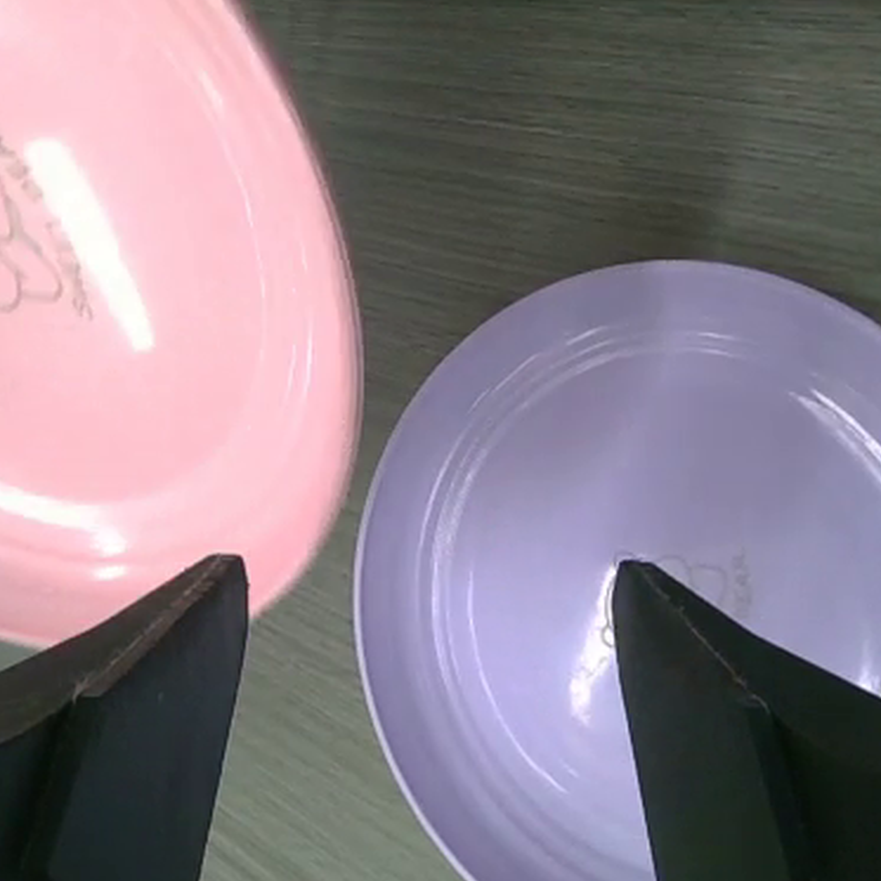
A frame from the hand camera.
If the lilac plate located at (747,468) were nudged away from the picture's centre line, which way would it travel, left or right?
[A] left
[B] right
B
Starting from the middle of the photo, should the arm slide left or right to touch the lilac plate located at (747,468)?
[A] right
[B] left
A
